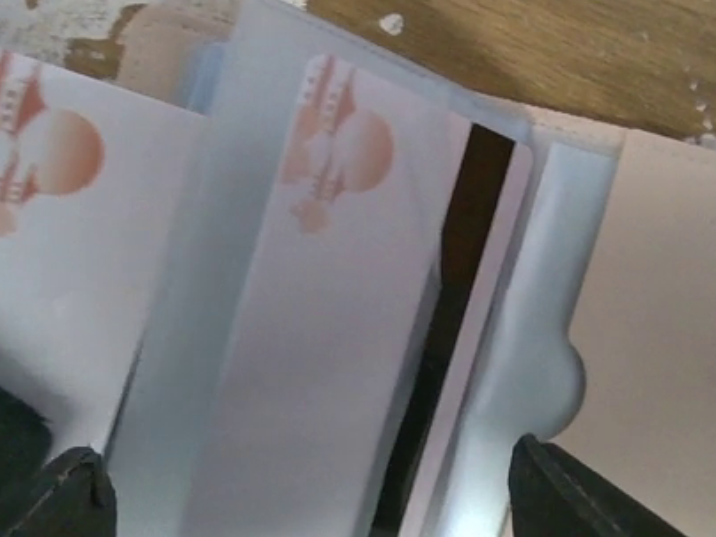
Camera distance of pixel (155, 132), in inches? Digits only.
4.0
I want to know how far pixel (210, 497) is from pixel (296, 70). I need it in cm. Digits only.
6.6
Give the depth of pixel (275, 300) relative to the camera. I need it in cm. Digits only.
10.5
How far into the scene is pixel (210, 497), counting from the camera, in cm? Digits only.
10.8
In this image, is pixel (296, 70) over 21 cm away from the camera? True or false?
False
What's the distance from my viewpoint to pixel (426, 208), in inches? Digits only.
4.7
